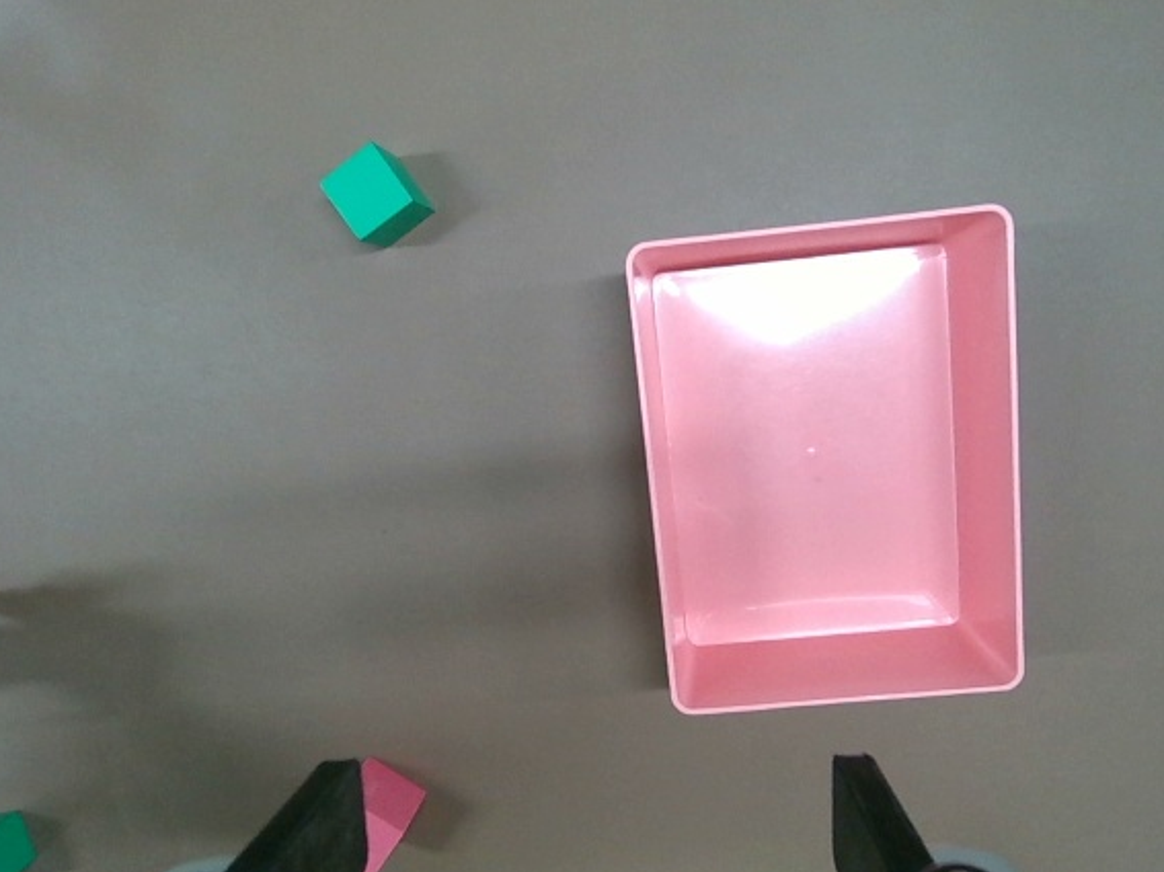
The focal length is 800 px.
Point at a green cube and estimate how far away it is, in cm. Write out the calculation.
Position in the image: (380, 200)
Opposite edges: (346, 219), (408, 172)
Size in the image = sqrt((408 - 346)^2 + (219 - 172)^2) = 78 px
Physical size ≈ 5.5 cm
Depth = focal length * physical size / size in the image = 800 * 5.5 / 78 = 56.4 cm
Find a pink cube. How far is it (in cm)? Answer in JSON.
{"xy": [393, 799], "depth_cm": 66.1}
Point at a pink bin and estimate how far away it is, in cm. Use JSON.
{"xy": [826, 368], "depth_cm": 60.4}
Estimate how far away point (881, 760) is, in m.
0.662
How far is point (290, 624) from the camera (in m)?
0.669
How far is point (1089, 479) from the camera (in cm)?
60.9
